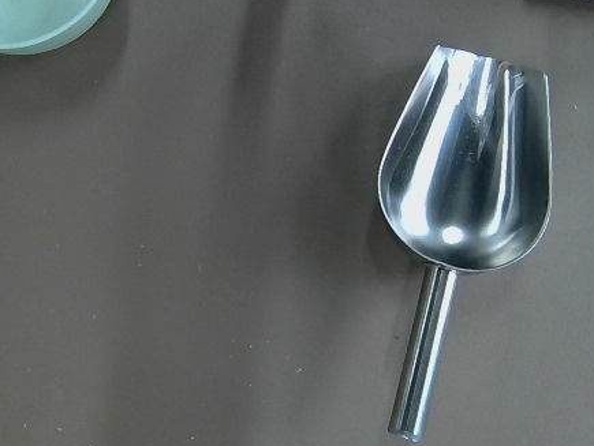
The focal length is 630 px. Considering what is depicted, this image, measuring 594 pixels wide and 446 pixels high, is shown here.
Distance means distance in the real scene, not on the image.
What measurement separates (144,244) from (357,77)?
0.18 meters

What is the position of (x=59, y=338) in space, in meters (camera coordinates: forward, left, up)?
(0.397, 0.152, -0.074)

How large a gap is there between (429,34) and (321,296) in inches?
7.26

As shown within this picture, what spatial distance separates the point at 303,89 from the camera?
41.3 centimetres

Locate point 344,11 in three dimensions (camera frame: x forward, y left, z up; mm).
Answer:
(418, -31, 140)

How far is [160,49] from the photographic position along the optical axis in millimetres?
415

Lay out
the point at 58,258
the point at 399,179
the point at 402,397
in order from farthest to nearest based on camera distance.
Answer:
the point at 58,258
the point at 399,179
the point at 402,397

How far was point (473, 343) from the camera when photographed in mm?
398

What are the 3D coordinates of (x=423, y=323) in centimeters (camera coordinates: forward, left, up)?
(35.0, -6.9, -5.5)

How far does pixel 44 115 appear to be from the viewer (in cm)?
41.1

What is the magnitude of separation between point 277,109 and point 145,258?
13.0cm

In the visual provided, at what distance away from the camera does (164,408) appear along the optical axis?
1.290 feet

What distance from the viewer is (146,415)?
15.46 inches

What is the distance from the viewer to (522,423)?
0.39 metres

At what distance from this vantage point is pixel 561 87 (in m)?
0.41

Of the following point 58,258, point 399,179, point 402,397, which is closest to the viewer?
point 402,397

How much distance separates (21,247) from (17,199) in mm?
32

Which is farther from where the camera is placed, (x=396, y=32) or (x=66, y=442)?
(x=396, y=32)

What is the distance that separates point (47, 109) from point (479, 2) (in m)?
0.29

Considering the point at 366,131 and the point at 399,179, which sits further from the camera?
the point at 366,131

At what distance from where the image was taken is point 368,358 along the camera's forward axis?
0.40 m

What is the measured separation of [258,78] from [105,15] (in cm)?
11.4
